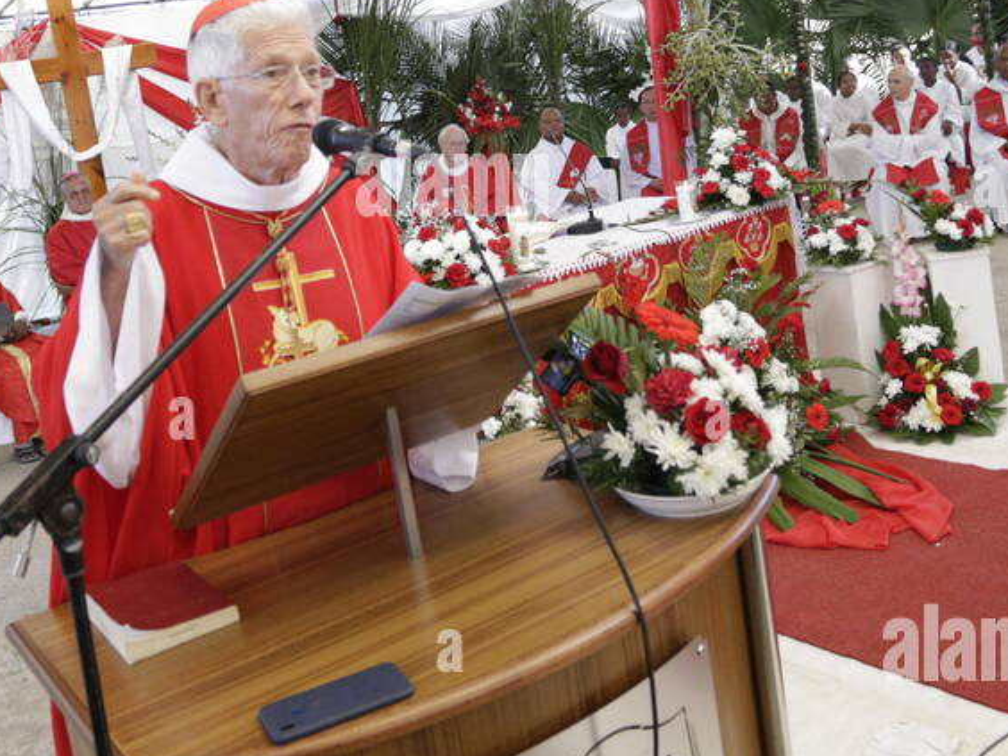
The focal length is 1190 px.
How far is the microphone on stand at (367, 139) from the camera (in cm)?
180.8
